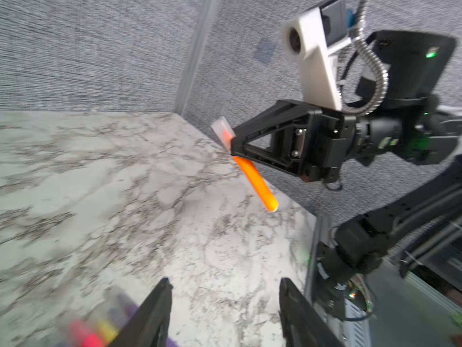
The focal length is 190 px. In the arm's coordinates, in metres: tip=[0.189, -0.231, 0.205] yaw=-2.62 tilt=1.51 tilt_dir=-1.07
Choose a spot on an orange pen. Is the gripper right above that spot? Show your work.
Orange pen: at (257, 183)
Where the gripper would land: below the picture
Gap right in the picture ≈ 0.046 m
Gap up in the picture ≈ 0.126 m
Picture right, in the arm's axes = (cos(yaw), sin(yaw)) = (cos(-2.62), sin(-2.62)) = (-0.867, -0.498)
Picture up, in the arm's axes = (-sin(yaw), cos(yaw)) = (0.498, -0.867)
Move = gap right * picture right + gap up * picture up = 0.046 * (-0.867, -0.498) + 0.126 * (0.498, -0.867) = (0.023, -0.132) m
New position = tip + move = (0.189, -0.231) + (0.023, -0.132) = (0.212, -0.363) m
Length of the move = sqrt(0.023^2 + (-0.132)^2) = 0.134 m
Lined up (within 0.02 m)? 0.134 >= 0.02, so no
